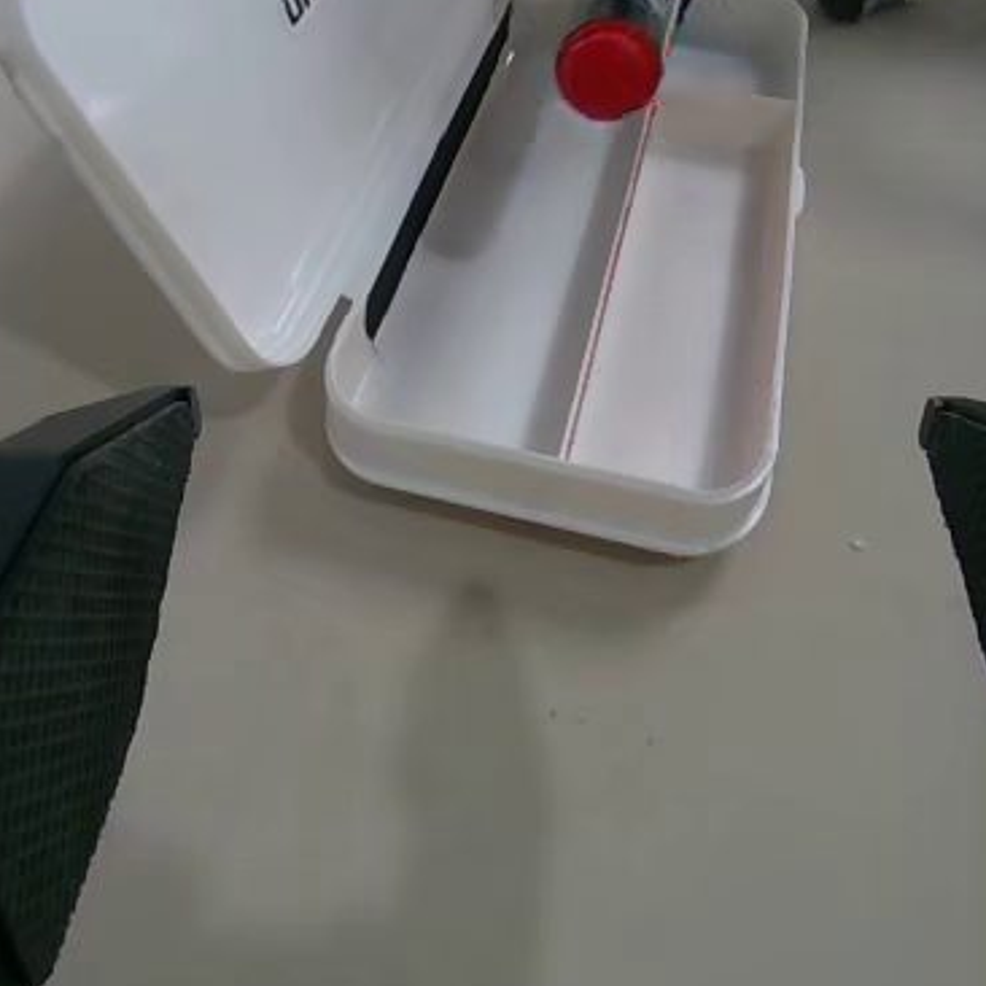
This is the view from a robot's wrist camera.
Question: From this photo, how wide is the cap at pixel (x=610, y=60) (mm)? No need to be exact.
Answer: 22 mm

